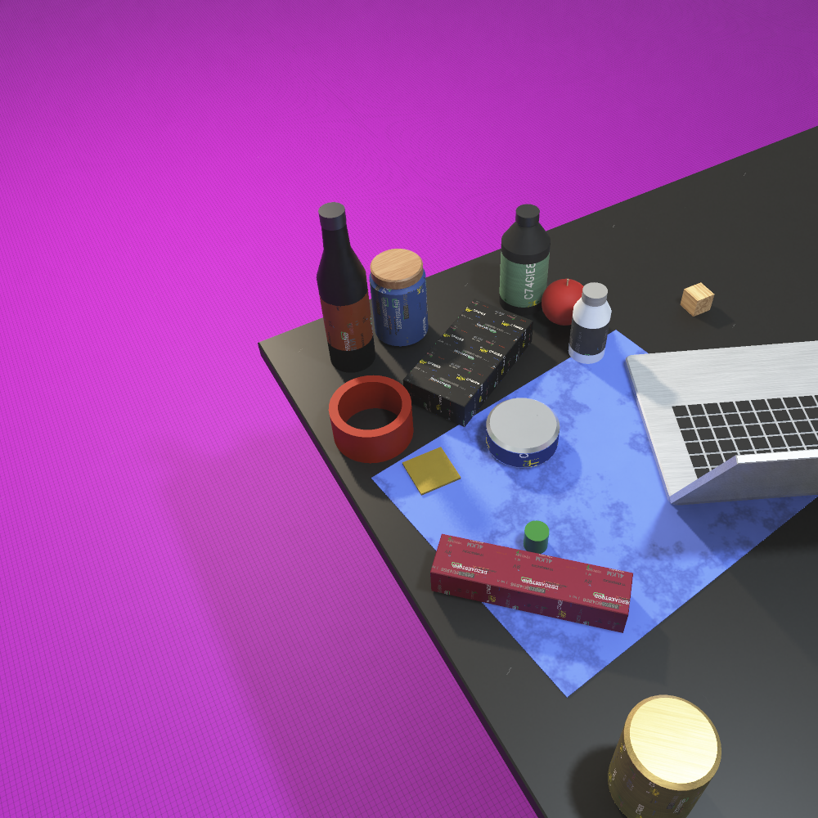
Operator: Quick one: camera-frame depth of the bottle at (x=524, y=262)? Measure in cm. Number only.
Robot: 107.5
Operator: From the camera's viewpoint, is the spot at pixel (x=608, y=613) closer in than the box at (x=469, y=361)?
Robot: Yes.
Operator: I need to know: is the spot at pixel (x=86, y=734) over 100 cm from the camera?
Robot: Yes.
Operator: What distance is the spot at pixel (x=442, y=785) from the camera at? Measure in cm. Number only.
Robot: 133.9
